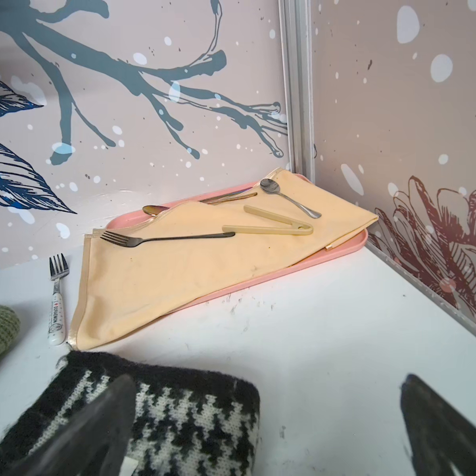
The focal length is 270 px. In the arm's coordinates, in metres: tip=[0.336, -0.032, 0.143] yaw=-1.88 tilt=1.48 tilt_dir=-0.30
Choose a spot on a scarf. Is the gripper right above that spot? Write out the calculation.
Scarf: pixel (179, 413)
Spot straight below the gripper: below the image
Offset right in the image ~ -0.067 m
Offset up in the image ~ 0.040 m
Image right, in the arm's axes = (cos(yaw), sin(yaw)) = (cos(-1.88), sin(-1.88)) = (-0.304, -0.953)
Image up, in the arm's axes = (-sin(yaw), cos(yaw)) = (0.953, -0.304)
Move = offset right * image right + offset up * image up = -0.067 * (-0.304, -0.953) + 0.040 * (0.953, -0.304) = (0.058, 0.052) m
Target = tip + move = (0.336, -0.032) + (0.058, 0.052) = (0.394, 0.020) m
Distance to move = sqrt(0.058**2 + 0.052**2) = 0.078 m
Lined up (within 0.02 m)? 0.078 >= 0.02, so no
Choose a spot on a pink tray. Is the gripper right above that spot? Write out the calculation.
Pink tray: pixel (344, 252)
Spot straight below the gripper: below the image
Offset right in the image ~ 0.094 m
Offset up in the image ~ 0.241 m
Image right, in the arm's axes = (cos(yaw), sin(yaw)) = (cos(-1.88), sin(-1.88)) = (-0.304, -0.953)
Image up, in the arm's axes = (-sin(yaw), cos(yaw)) = (0.953, -0.304)
Move = offset right * image right + offset up * image up = 0.094 * (-0.304, -0.953) + 0.241 * (0.953, -0.304) = (0.201, -0.163) m
Target = tip + move = (0.336, -0.032) + (0.201, -0.163) = (0.537, -0.195) m
Distance to move = sqrt(0.201**2 + (-0.163)**2) = 0.259 m
Lined up (within 0.02 m)? 0.259 >= 0.02, so no
